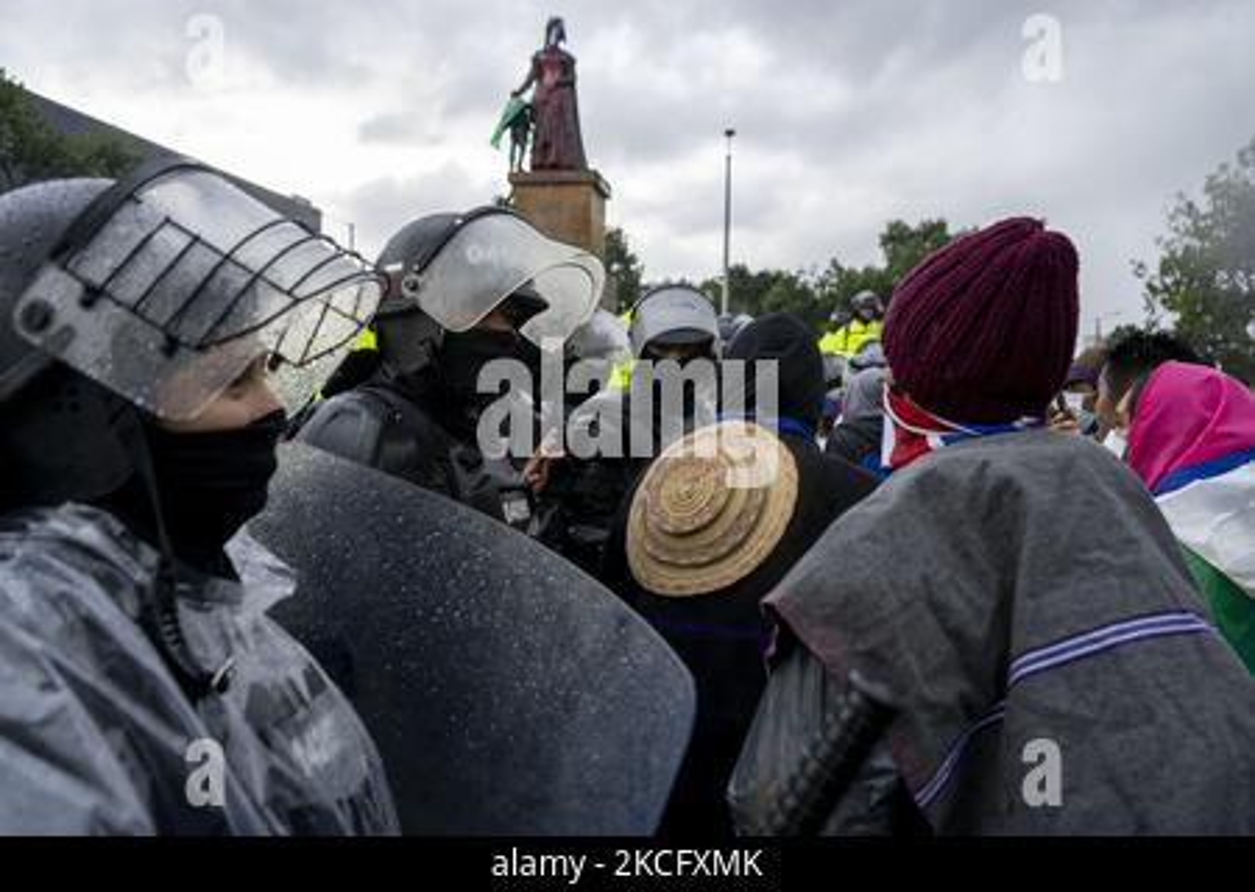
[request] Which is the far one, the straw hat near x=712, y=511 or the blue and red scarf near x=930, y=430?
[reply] the straw hat
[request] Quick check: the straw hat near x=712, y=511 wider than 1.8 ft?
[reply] no
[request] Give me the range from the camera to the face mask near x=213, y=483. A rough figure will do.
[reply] roughly 5 ft
